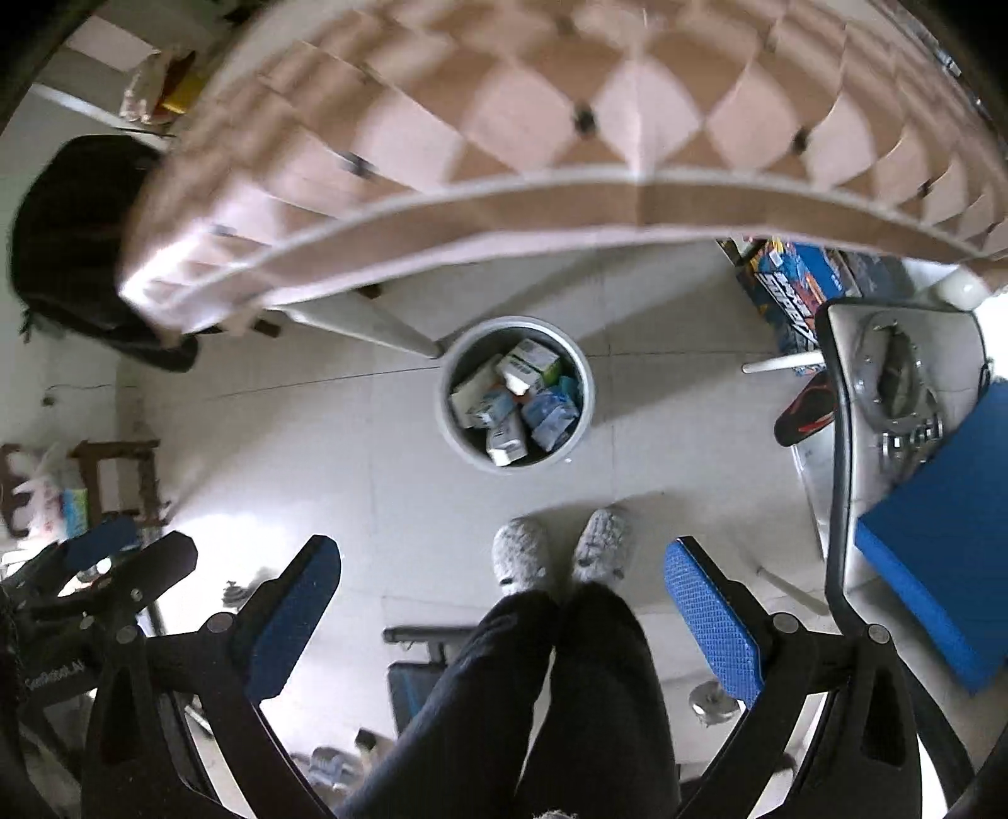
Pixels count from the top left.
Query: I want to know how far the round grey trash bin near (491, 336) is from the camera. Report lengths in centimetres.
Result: Close to 62.7 centimetres.
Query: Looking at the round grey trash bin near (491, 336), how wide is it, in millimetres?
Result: I'd say 249 millimetres.
